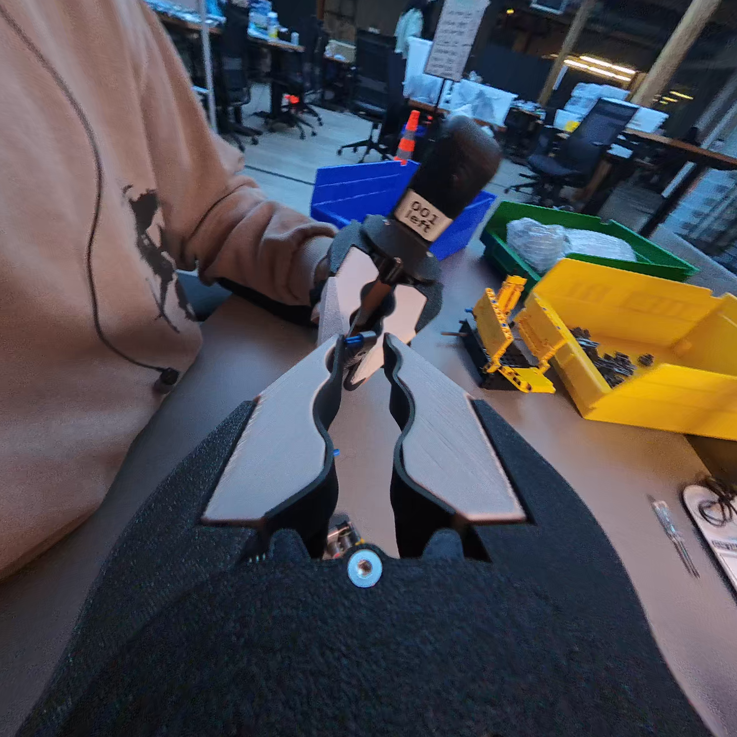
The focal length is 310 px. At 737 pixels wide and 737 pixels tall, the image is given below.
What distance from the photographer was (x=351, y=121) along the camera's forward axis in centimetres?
479.9

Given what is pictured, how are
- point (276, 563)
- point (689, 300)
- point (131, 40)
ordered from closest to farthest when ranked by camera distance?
point (276, 563)
point (131, 40)
point (689, 300)

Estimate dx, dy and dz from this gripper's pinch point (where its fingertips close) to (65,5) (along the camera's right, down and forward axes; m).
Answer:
(-0.174, -0.193, 0.025)

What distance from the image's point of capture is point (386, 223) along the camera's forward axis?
245mm

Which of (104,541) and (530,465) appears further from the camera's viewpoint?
(104,541)

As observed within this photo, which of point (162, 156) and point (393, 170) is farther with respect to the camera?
point (393, 170)

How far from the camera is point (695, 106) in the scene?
4.570 metres

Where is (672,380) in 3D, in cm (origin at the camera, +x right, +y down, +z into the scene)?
(28.6, 1.2, 29.1)

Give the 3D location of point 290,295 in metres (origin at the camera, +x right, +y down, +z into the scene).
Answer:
(-0.089, -0.083, 0.352)

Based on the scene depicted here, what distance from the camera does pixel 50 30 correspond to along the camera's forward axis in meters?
0.171

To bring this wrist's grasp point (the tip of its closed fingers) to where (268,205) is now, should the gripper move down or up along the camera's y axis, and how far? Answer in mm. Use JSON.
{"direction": "up", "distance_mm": 165}

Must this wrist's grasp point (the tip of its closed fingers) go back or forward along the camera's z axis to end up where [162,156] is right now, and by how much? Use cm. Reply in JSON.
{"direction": "forward", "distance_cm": 12.3}

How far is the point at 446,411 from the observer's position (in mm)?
91

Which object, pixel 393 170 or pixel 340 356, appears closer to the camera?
pixel 340 356

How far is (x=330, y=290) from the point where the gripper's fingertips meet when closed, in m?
0.053

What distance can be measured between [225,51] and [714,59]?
259.02 inches

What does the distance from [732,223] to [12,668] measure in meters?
6.481

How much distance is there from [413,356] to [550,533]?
70 mm

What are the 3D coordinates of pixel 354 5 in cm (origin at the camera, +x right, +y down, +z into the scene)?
(-22.0, -571.2, 486.6)

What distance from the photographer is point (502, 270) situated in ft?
1.894

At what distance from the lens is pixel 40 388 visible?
164 mm

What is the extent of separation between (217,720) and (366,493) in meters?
0.215

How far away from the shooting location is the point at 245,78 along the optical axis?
2.999 meters

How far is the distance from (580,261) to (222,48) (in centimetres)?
362.9

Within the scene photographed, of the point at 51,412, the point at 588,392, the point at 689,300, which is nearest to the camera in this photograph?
the point at 51,412

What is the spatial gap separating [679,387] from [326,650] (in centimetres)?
40.0

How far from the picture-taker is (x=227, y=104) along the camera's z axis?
9.435ft
